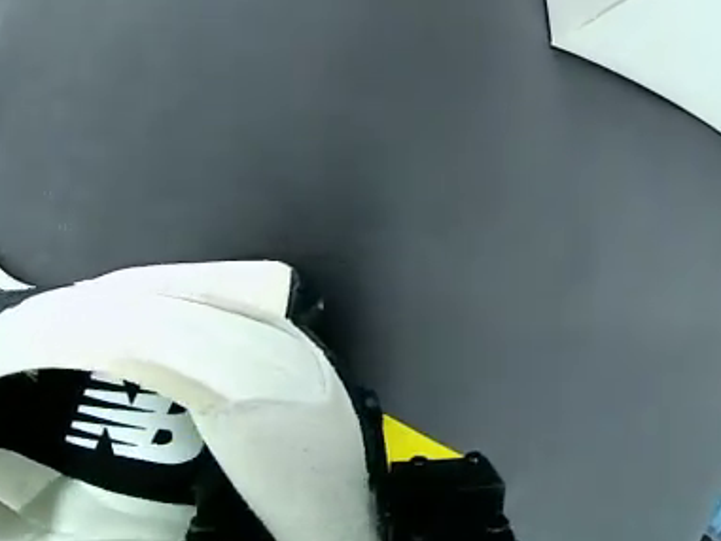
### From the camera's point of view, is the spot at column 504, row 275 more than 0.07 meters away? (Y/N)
Y

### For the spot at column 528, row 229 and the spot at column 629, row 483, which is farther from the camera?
The spot at column 629, row 483

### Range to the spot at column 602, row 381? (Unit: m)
0.180 meters

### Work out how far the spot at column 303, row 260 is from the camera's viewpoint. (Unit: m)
0.152 meters

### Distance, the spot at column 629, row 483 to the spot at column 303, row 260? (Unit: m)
0.252 meters

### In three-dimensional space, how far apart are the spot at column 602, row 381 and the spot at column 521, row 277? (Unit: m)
0.082 meters

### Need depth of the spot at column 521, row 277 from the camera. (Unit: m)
0.167 meters

